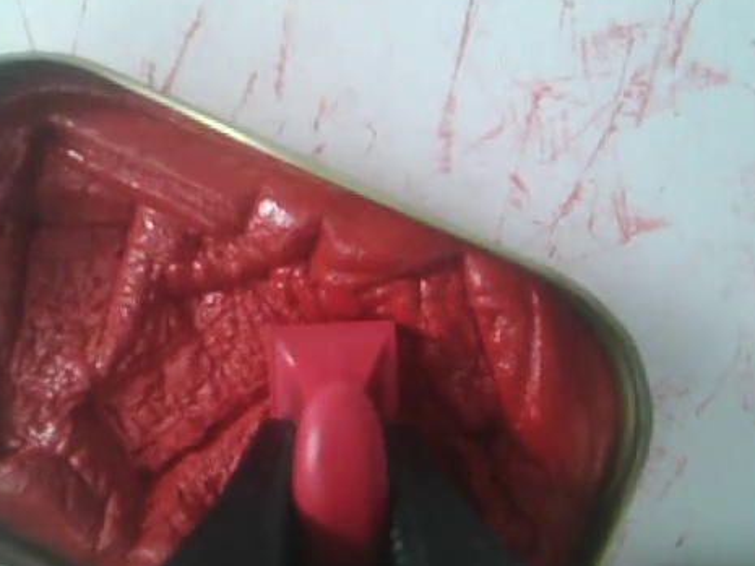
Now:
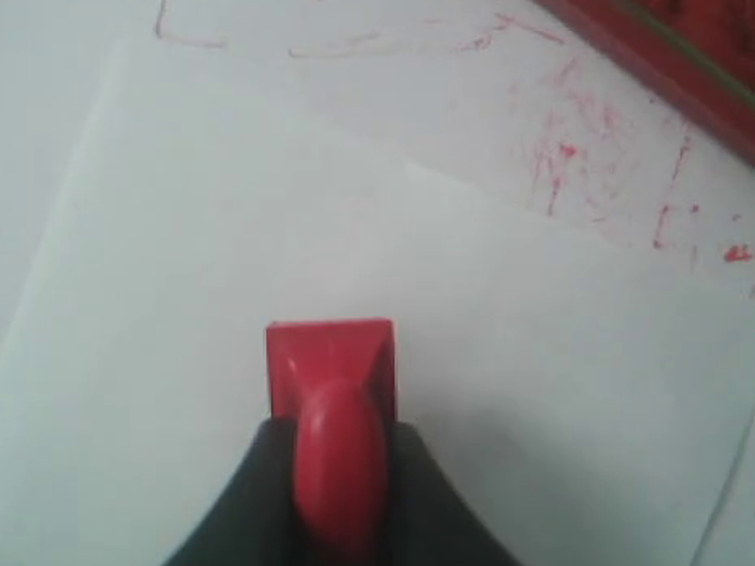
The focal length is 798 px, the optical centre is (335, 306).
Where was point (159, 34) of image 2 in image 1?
out of view
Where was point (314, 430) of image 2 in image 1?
moved
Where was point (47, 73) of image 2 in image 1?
out of view
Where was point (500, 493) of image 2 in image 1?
out of view
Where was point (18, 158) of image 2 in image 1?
out of view
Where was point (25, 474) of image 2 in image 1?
out of view
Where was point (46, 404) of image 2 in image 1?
out of view
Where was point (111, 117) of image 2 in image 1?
out of view
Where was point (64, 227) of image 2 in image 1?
out of view
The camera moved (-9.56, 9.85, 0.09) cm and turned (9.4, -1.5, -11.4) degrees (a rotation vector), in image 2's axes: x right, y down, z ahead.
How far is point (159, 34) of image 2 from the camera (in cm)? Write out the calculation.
Match in image 1: out of view, so can't triangulate
Depth by eye ≈ 17.7 cm
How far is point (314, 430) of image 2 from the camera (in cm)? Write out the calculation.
Match in image 1: it moved, so can't triangulate
Depth by eye ≈ 9.7 cm
